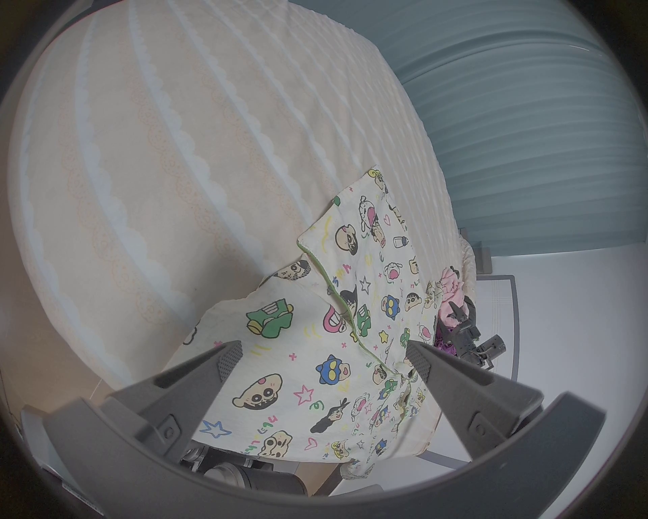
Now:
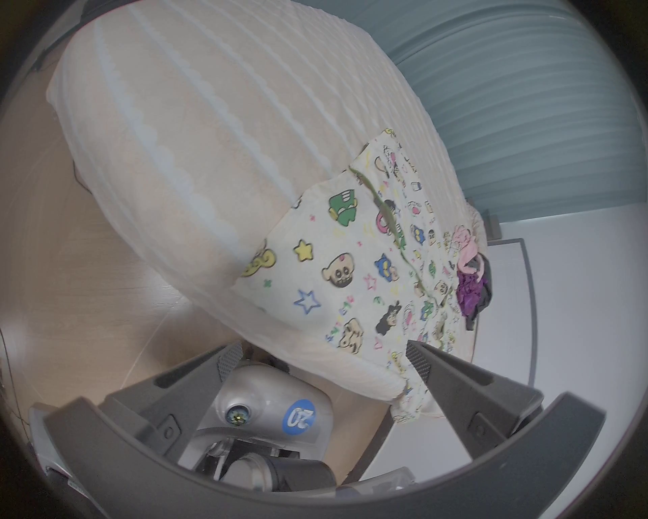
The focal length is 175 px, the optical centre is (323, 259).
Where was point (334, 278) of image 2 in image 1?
[250, 403]
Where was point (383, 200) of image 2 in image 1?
[338, 290]
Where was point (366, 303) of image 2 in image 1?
[296, 415]
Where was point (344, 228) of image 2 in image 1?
[271, 341]
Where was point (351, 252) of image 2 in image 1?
[279, 371]
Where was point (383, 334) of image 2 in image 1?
[321, 431]
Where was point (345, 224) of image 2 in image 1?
[274, 335]
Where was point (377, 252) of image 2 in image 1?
[321, 356]
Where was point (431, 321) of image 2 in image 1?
[393, 395]
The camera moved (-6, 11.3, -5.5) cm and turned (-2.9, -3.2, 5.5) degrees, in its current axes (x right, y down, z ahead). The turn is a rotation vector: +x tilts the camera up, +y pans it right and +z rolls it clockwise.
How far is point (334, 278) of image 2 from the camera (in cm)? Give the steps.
In image 1: (250, 403)
Lens distortion: too large to triangulate
Estimated depth ≈ 19.5 cm
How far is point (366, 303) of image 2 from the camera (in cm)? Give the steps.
In image 1: (296, 415)
Lens distortion: too large to triangulate
Estimated depth ≈ 22.7 cm
